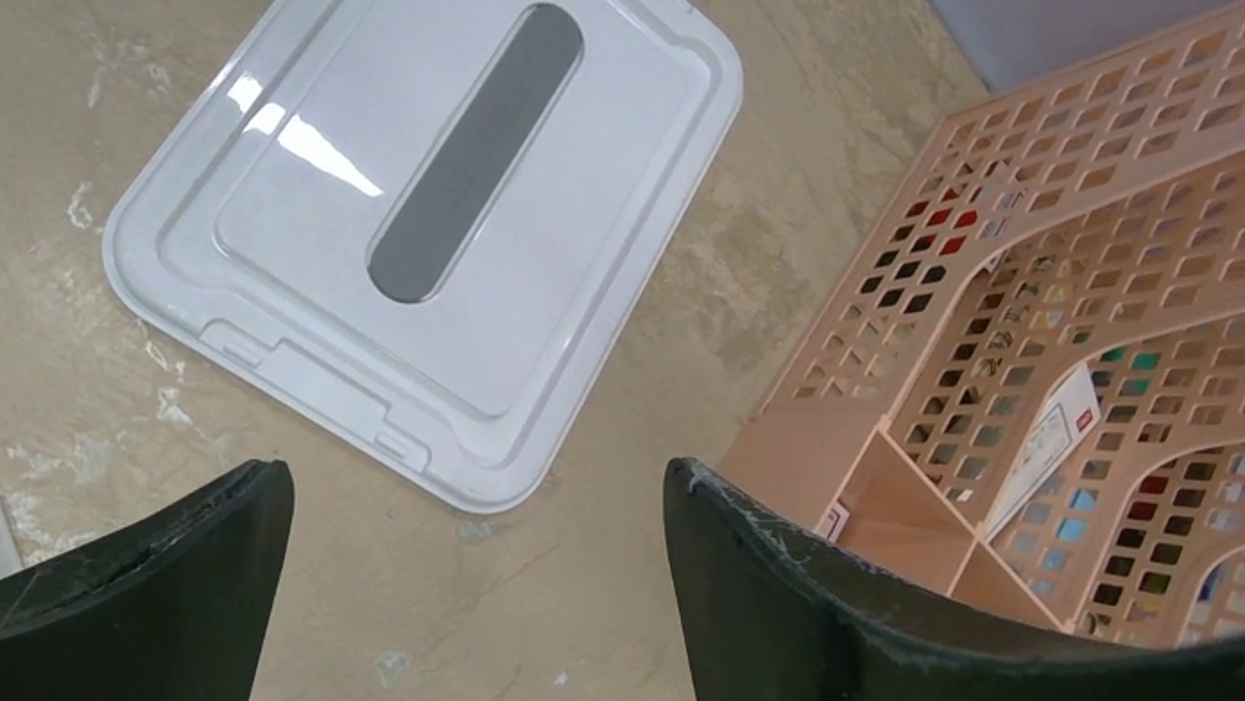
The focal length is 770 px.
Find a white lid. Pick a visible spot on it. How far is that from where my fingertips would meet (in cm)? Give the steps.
Where the fingertips would meet: at (474, 478), depth: about 14.8 cm
White lid: at (400, 210), depth: about 34.2 cm
Forward = object depth - fingertip depth = 34.2 - 14.8 = 19.4 cm
Right of the fingertips: about -4.3 cm
Down from the fingertips: about -8.6 cm
Total distance = sqrt(forward^2 + right^2 + down^2) = sqrt(19.4^2 + (-4.3)^2 + (-8.6)^2) = 21.7 cm
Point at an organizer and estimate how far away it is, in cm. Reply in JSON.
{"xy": [1059, 255], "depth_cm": 45.0}
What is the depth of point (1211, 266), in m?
0.368
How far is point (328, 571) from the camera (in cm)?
33.2
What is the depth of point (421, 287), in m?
0.343
